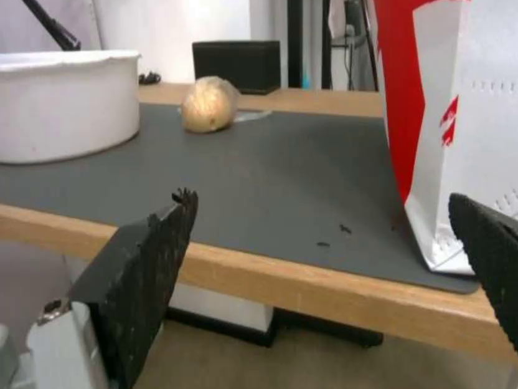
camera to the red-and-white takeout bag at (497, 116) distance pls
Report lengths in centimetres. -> 19.2 centimetres
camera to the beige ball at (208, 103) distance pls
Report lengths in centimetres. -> 48.3 centimetres
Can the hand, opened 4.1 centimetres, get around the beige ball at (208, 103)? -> no
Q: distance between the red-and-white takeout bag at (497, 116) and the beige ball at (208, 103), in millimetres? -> 407 millimetres
